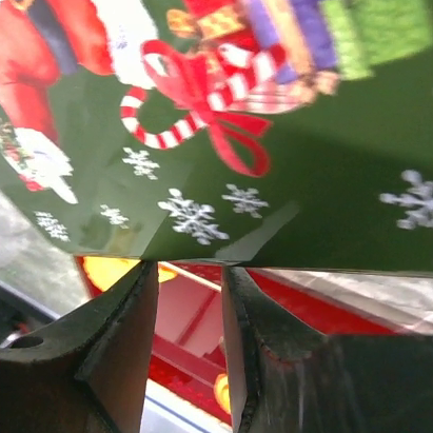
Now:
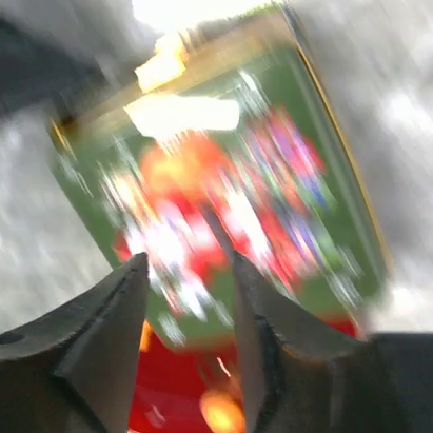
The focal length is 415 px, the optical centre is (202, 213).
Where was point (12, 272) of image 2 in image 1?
[7, 220]
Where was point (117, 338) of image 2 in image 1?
on the gripper
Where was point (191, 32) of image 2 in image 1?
out of view
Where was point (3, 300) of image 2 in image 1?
[8, 244]
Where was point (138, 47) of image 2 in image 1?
out of view
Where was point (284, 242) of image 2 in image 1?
hidden
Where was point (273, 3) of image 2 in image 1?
out of view
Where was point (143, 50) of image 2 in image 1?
out of view
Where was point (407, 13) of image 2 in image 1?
out of view
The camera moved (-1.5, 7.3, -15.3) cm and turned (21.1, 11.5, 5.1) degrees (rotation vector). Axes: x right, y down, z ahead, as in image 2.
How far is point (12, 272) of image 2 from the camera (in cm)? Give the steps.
Match in image 1: (7, 220)
Lens distortion: small
Corrected for the turn = (7, 220) rotated by (-21.1, -11.5, -5.1) degrees = (-124, 421)
Parallax in y = 421 - 272 = 149 px
Pixels from centre = 421 - 213 = 208 px
Depth = (focal length * move down - pixels from centre * move ahead) / parallax = (415 * 7.3 - 208 * (-15.3)) / 149 = (3029.5 - (-3182.4)) / 149 = 6211.9 / 149 = 41.7 cm
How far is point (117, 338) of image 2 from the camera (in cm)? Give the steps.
Match in image 1: it moves with the camera, so can't triangulate
Depth ~ 10.2 cm
